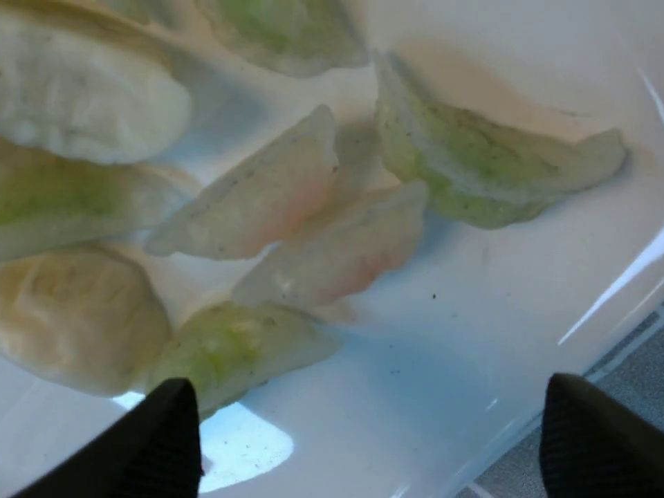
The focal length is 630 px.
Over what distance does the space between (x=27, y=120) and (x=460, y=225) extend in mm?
99

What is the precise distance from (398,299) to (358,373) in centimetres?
2.5

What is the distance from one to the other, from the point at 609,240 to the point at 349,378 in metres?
0.076

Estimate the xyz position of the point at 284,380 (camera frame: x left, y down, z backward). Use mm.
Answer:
(13, 36, -172)

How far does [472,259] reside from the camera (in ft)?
0.522

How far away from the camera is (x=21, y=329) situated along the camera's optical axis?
0.442 feet

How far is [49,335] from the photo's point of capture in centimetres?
13.7

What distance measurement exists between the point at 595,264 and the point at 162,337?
0.364 feet

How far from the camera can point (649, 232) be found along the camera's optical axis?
6.10 inches

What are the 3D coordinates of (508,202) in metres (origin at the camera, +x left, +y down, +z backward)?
(-0.041, -0.011, -0.145)

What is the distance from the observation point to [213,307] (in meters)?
0.160

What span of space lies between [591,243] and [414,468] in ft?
0.274

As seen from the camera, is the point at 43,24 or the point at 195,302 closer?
the point at 43,24

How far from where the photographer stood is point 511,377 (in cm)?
17.4

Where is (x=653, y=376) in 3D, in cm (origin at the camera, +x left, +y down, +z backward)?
(-8.7, 3.5, -17.0)

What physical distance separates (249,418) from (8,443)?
0.068 m

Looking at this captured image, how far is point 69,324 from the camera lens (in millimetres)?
139

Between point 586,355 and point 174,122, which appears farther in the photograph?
point 586,355

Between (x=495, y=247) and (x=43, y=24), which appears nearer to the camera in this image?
(x=43, y=24)

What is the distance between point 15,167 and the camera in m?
0.127

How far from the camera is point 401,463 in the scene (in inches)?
7.28
